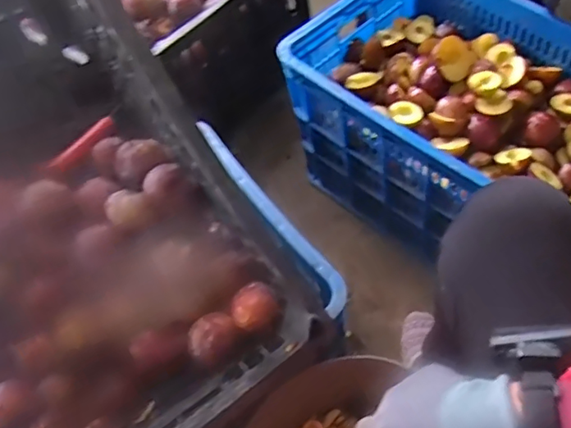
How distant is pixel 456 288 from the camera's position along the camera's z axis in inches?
20.46

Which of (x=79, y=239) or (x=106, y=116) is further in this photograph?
(x=106, y=116)

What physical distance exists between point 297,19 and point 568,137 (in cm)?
69.2

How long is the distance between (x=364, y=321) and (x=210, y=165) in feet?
1.299

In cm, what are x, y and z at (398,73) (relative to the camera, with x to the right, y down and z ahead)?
(19.0, -23.4, 90.5)

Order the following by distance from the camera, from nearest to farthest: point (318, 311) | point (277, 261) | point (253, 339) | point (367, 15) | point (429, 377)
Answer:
point (429, 377), point (318, 311), point (253, 339), point (277, 261), point (367, 15)

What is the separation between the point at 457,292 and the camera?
0.519 metres

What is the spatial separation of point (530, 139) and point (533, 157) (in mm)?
45

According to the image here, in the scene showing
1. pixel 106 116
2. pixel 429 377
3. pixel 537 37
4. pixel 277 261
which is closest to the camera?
pixel 429 377

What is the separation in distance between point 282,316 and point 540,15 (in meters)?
0.632

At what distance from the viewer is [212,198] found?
73.7 centimetres

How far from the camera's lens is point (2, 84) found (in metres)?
0.754

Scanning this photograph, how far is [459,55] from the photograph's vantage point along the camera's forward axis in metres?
0.835

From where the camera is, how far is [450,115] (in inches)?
32.33

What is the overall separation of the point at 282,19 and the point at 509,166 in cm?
67.7

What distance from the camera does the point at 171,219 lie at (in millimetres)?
640

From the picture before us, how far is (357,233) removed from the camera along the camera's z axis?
3.448ft

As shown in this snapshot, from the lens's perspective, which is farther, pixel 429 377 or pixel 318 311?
pixel 318 311

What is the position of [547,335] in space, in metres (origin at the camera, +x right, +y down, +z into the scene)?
(0.196, 0.091, 0.379)

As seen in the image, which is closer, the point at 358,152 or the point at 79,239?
the point at 79,239

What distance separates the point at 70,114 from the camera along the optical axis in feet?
2.508

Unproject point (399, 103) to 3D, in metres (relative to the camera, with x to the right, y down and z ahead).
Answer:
(0.183, -0.175, 0.861)

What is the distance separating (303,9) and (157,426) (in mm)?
959
